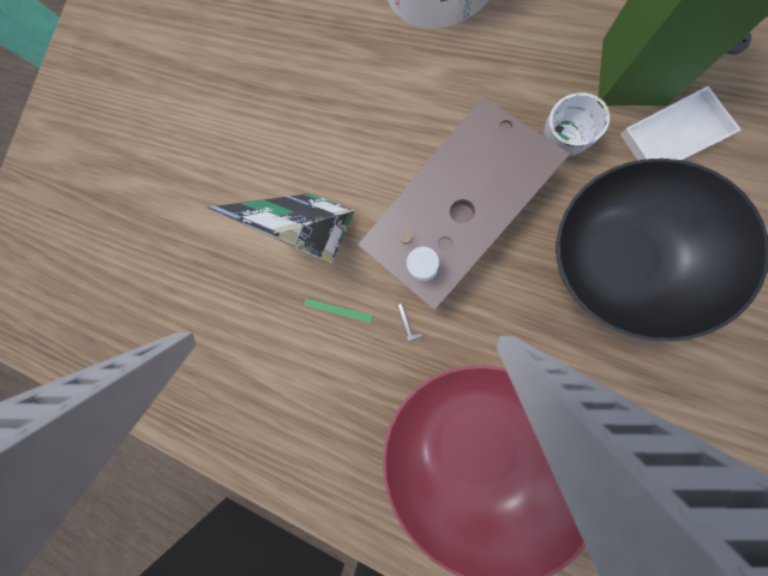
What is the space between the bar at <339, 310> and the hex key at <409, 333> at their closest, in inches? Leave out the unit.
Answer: 1.2
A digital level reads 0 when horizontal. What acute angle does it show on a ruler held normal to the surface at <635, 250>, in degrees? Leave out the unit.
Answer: 90
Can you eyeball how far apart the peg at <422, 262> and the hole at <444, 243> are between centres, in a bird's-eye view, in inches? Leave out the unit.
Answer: 1.2
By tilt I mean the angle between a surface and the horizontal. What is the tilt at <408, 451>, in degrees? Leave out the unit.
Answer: 46
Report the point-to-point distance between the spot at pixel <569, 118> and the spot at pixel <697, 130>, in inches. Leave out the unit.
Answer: 5.0
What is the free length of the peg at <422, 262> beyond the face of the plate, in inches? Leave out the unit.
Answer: 1.1
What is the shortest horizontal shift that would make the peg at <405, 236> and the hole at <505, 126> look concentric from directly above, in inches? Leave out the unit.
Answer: 5.9
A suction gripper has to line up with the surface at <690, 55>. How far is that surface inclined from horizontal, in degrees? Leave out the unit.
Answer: 90
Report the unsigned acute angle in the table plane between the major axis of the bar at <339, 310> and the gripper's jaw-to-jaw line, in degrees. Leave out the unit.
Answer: 13
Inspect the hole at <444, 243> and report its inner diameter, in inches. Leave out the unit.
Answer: 0.6
